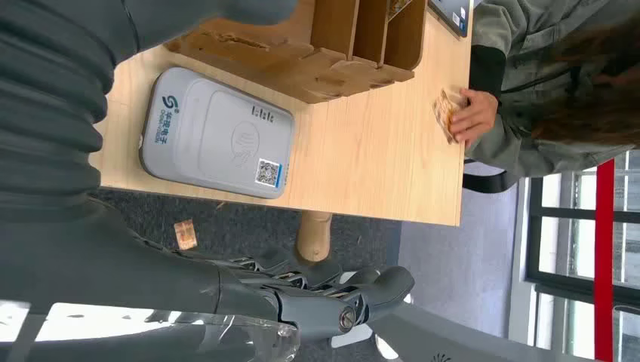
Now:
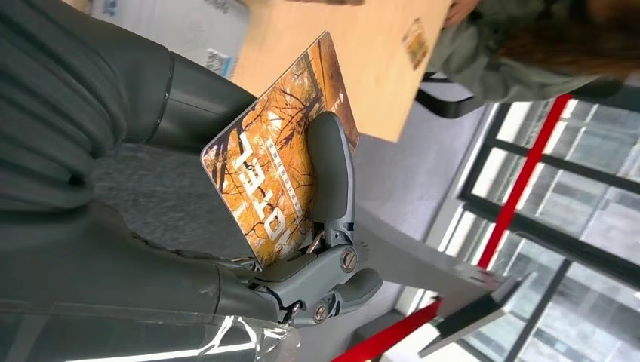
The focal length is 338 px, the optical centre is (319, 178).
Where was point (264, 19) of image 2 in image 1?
[305, 124]
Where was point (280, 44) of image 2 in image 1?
[324, 145]
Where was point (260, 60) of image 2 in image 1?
[308, 164]
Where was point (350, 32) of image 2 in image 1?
[386, 122]
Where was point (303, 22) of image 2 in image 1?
[341, 120]
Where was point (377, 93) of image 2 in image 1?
[426, 177]
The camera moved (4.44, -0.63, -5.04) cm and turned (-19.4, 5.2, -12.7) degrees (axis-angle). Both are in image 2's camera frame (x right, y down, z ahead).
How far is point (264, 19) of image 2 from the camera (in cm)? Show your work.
In image 1: (305, 124)
Lens distortion: small
With the camera's turn undone = (305, 124) rotated by (19.4, -5.2, 12.7) degrees = (298, -11)
Parallax in x = 298 - 264 = 34 px
Pixels from centre = 298 - 319 = -21 px
Depth = (focal length × move right - pixels from centre × move ahead) / parallax = (338 × 4.44 - (-21) × (-5.04)) / 34 = (1500.72 - 105.84) / 34 = 1394.88 / 34 = 41.0 cm
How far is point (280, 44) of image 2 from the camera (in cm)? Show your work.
In image 1: (324, 145)
Lens distortion: small
With the camera's turn undone = (324, 145) rotated by (19.4, -5.2, 12.7) degrees = (314, 20)
Parallax in x = 314 - 280 = 34 px
Pixels from centre = 314 - 319 = -5 px
Depth = (focal length × move right - pixels from centre × move ahead) / parallax = (338 × 4.44 - (-5) × (-5.04)) / 34 = (1500.72 - 25.2) / 34 = 1475.52 / 34 = 43.4 cm
